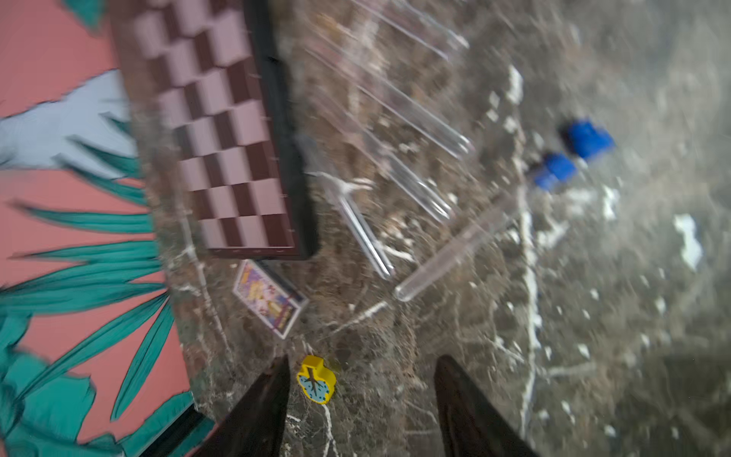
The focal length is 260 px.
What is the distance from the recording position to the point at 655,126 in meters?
0.146

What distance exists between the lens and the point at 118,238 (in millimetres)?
394

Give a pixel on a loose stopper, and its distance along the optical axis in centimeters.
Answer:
(589, 138), 15.4 centimeters

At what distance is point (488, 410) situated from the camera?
0.219 feet

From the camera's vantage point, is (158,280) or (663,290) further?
(158,280)

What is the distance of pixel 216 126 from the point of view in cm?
24.5

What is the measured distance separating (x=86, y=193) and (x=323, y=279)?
35.7cm

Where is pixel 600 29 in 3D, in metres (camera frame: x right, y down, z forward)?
(0.137, -0.102, 0.145)

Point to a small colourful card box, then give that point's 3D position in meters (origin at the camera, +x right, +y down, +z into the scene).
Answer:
(270, 298), at (-0.103, 0.084, 0.299)

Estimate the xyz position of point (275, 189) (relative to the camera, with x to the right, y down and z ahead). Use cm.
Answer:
(-7.8, -2.7, 23.8)

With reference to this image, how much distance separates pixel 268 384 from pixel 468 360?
0.713 ft

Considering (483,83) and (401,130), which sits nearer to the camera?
(483,83)

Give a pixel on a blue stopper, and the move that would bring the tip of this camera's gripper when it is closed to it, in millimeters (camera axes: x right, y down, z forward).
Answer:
[554,171], offset (128, -81, 72)

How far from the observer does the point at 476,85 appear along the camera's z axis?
176mm

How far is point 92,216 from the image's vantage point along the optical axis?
14.26 inches

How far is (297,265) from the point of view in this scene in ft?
0.955

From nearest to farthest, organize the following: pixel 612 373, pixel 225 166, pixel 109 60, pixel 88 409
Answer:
1. pixel 612 373
2. pixel 225 166
3. pixel 109 60
4. pixel 88 409

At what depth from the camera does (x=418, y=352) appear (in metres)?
0.256

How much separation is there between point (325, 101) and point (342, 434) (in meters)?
0.386

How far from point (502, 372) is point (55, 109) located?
1.869 feet
